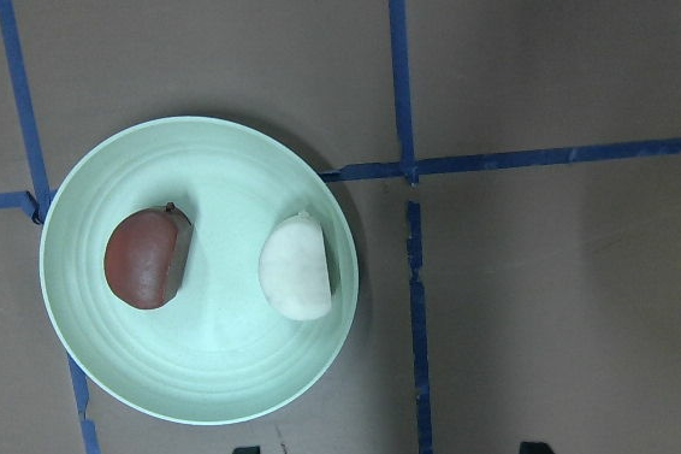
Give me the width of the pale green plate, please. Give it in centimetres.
Somewhere near 19.7 centimeters.
